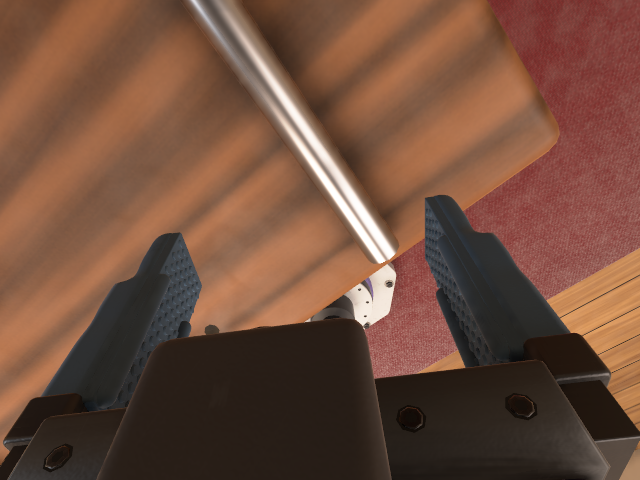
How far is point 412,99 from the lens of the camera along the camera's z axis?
187 millimetres

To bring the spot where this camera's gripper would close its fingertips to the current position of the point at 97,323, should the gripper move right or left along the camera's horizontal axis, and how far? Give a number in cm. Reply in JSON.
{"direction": "left", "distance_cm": 5.8}

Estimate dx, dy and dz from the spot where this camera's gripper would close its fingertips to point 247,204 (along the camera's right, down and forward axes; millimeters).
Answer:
(-34, -21, 56)

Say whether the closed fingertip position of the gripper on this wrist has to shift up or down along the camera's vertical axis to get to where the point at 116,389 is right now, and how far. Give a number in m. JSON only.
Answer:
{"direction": "down", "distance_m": 0.035}

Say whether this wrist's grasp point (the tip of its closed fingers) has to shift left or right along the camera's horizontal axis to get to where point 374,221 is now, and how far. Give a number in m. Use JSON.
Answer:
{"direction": "right", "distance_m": 0.034}

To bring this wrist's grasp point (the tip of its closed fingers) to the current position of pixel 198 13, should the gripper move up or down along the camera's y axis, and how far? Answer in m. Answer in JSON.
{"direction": "up", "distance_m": 0.088}

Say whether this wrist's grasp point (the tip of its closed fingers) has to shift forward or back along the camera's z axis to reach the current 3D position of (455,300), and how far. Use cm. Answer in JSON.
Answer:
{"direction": "back", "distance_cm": 3.4}

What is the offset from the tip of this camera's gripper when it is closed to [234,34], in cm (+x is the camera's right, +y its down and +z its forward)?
(-2.8, -8.2, -0.6)

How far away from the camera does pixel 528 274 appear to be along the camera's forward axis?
1.127 m

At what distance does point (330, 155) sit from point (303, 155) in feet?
0.041

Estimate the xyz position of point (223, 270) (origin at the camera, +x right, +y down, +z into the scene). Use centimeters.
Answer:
(-5.9, 1.9, 23.7)

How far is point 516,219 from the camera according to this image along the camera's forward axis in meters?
1.027

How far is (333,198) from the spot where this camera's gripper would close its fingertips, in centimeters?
4.3

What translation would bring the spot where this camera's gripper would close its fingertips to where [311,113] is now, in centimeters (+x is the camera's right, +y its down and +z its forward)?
(0.2, -5.8, 1.7)

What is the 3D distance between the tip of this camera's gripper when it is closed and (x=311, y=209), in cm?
6.1

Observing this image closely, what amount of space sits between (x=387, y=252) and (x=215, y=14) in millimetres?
135

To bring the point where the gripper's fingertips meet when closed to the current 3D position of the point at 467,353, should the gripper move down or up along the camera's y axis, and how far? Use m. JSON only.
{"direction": "down", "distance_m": 0.031}

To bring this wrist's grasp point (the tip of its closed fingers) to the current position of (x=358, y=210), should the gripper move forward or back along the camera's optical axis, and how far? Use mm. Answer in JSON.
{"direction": "forward", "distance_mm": 38}

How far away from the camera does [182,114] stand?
0.614ft
